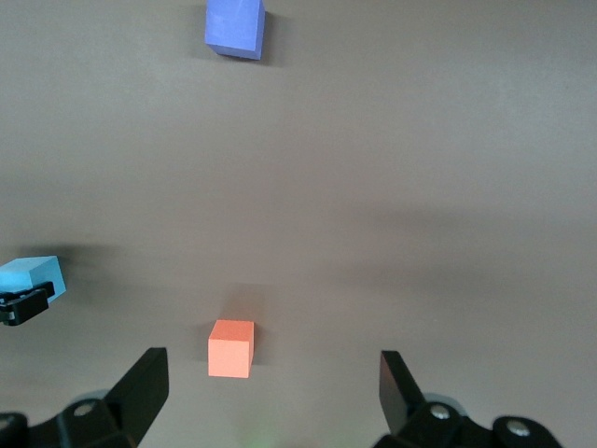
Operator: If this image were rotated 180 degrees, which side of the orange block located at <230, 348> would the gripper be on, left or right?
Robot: left
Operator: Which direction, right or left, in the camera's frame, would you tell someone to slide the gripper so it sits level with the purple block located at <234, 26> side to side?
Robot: left
